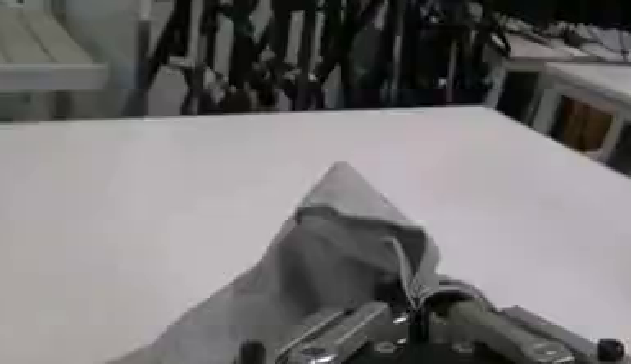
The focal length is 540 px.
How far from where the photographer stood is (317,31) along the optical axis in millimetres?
1342

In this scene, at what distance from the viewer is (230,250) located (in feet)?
1.35

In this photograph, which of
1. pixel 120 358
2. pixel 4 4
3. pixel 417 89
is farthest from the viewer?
pixel 417 89

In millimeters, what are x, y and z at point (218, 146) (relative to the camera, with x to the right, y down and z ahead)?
(-97, -37, 570)

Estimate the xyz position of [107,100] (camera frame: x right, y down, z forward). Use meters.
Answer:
(-0.343, -0.137, 0.945)

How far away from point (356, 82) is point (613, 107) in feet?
2.29

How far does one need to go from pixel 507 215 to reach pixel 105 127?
418 mm

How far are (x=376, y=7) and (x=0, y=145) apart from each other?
1.15m

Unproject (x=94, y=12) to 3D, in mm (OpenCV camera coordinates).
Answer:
(-378, -294, 972)

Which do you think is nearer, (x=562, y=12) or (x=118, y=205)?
(x=118, y=205)

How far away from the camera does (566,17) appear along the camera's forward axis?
1.87 m

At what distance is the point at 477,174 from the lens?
0.62 m

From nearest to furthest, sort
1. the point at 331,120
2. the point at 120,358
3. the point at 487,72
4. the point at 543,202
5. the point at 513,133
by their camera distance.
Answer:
the point at 120,358 → the point at 543,202 → the point at 331,120 → the point at 513,133 → the point at 487,72

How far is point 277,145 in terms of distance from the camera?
1.965 feet

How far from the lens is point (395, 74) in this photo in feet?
4.63

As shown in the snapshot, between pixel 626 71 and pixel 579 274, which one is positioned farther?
pixel 626 71

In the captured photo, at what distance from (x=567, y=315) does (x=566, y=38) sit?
205.7cm

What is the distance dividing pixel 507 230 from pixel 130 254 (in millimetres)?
336

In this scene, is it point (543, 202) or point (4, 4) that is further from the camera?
point (4, 4)

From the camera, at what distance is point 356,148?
62.8cm

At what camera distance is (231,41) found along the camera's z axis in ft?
3.53

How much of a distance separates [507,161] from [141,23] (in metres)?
0.56

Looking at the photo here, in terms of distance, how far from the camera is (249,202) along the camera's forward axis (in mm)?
481
